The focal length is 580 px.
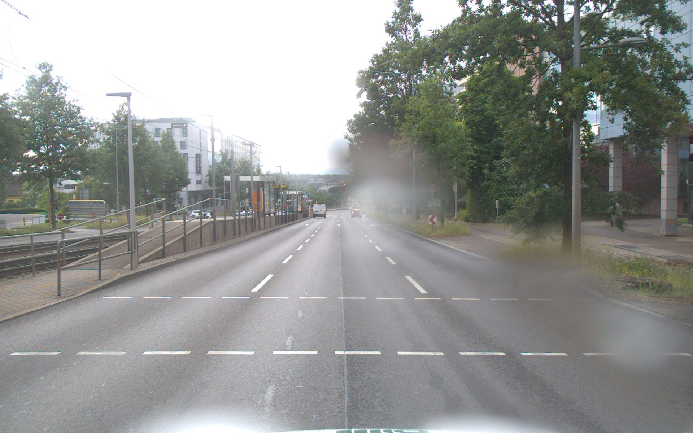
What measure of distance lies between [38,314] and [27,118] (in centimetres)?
4709

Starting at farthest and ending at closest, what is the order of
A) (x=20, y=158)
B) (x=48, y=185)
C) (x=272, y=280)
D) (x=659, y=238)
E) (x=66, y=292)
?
1. (x=48, y=185)
2. (x=20, y=158)
3. (x=659, y=238)
4. (x=272, y=280)
5. (x=66, y=292)

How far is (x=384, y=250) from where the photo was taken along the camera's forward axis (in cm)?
2326

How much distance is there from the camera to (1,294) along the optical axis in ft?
35.0

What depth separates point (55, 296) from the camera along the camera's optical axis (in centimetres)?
1041

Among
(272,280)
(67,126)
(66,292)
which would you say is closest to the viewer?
(66,292)

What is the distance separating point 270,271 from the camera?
49.1ft

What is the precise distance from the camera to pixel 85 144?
178ft

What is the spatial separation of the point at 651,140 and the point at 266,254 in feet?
40.6

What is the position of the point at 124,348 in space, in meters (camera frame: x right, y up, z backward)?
(-2.59, -1.46, -6.64)

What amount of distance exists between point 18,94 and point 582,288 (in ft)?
174

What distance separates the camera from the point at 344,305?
31.6 feet

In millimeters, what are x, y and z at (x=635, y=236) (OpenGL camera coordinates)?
(17103, -1346, -35129)

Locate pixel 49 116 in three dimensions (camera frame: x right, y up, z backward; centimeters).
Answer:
(-2570, 781, -4942)

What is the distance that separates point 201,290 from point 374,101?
33338 mm

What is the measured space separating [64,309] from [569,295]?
350 inches

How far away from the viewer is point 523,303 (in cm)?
1006

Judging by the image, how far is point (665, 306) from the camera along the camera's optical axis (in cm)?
968

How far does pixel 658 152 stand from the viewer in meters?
14.3

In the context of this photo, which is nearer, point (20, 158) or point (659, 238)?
point (659, 238)

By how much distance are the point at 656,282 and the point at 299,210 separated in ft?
215

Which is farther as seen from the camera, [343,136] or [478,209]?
[478,209]

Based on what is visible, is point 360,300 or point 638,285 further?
point 638,285
